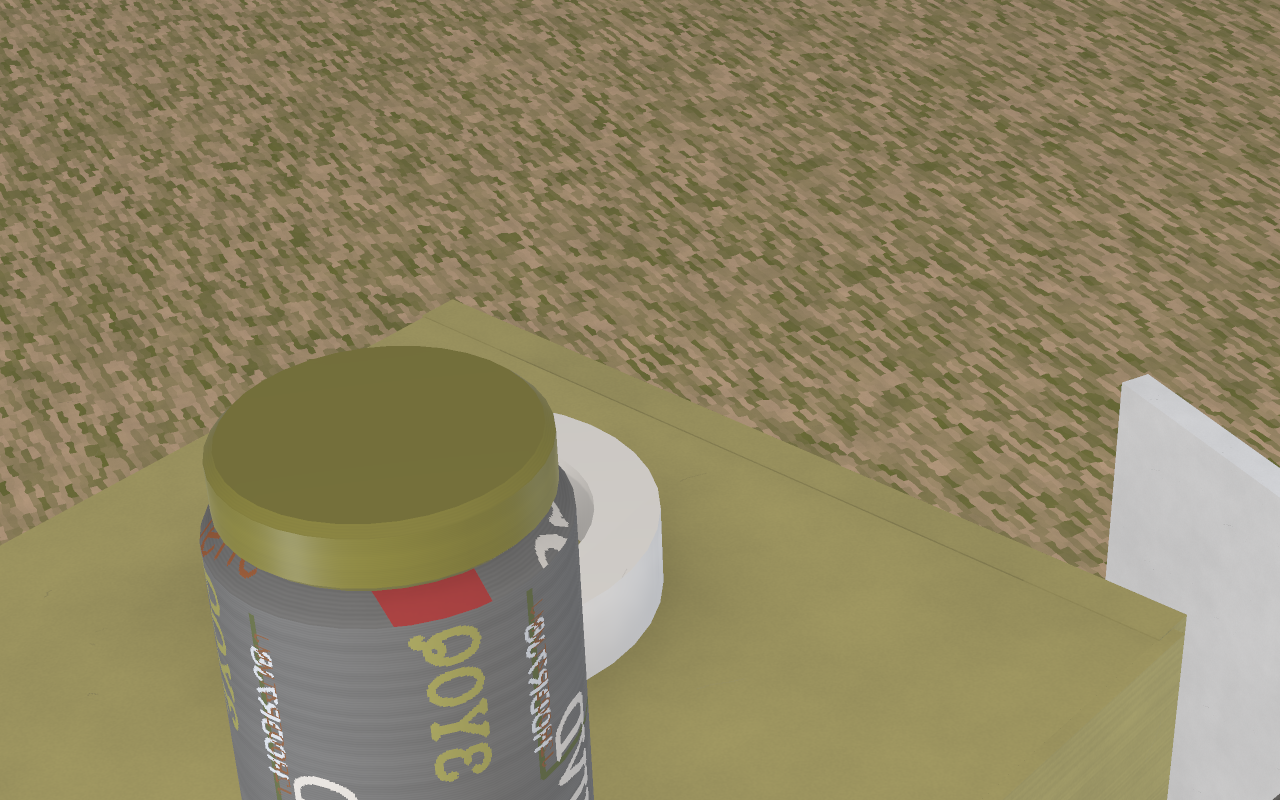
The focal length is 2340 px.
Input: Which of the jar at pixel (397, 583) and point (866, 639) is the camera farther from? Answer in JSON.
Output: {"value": "point (866, 639)"}
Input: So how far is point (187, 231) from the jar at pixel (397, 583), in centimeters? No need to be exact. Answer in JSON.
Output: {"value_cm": 366}
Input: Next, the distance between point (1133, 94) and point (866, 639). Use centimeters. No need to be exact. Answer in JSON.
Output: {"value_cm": 387}
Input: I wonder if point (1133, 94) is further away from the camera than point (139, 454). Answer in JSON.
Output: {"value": true}
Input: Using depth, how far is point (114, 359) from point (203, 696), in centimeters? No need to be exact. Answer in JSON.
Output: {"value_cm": 312}
